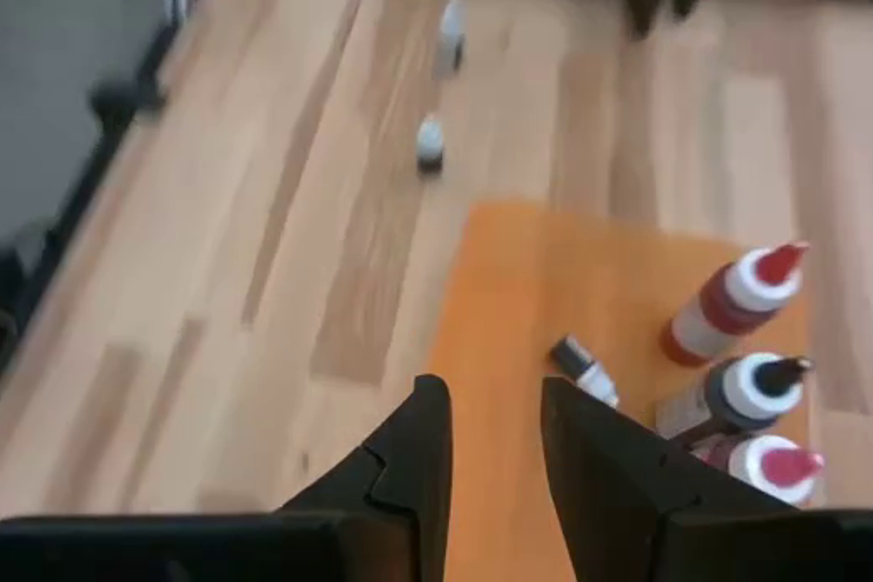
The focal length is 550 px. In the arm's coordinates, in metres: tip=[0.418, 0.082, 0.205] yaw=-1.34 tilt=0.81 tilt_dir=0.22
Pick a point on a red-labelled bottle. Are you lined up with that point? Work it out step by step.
Red-labelled bottle: at (751, 285)
Going straight down, the gripper lands at: (459, 507)
Offset right in the picture ≈ 0.133 m
Offset up in the picture ≈ 0.086 m
Picture right, in the arm's axes = (cos(yaw), sin(yaw)) = (cos(-1.34), sin(-1.34)) = (0.229, -0.973)
Picture up, in the arm's axes = (-sin(yaw), cos(yaw)) = (0.973, 0.229)
Move = offset right * picture right + offset up * picture up = 0.133 * (0.229, -0.973) + 0.086 * (0.973, 0.229) = (0.114, -0.110) m
Target = tip + move = (0.418, 0.082) + (0.114, -0.110) = (0.532, -0.028) m
Distance to move = sqrt(0.114^2 + (-0.110)^2) = 0.158 m
Lined up (within 0.02 m)? 0.158 >= 0.02, so no
